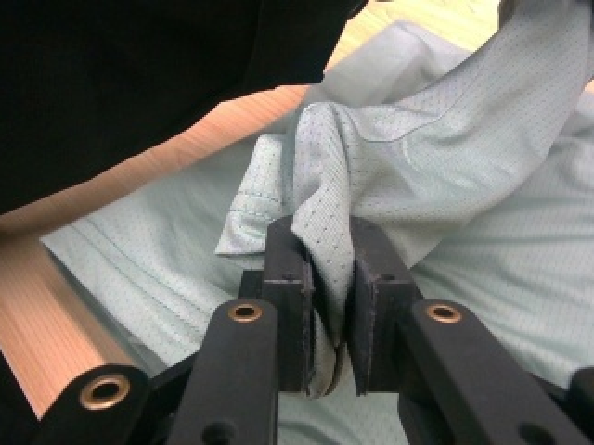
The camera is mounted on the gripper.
<question>Give me the direct distance from point (x=13, y=290) to point (x=567, y=253). Use centimeters.</question>
<answer>About 27 cm, straight-line.</answer>
<question>Give me the direct distance from point (x=481, y=303) to point (x=223, y=165). Use centimeters.</question>
<answer>About 15 cm, straight-line.</answer>
<question>Give me the direct distance from point (x=593, y=82) to point (x=457, y=279). Use centimeters.</question>
<answer>About 20 cm, straight-line.</answer>
<question>When you look at this photo, can you tell me which of the two, point (x=223, y=165) or point (x=481, y=303), is positioned farther away from the camera that took it?</question>
<answer>Point (x=223, y=165) is farther.</answer>
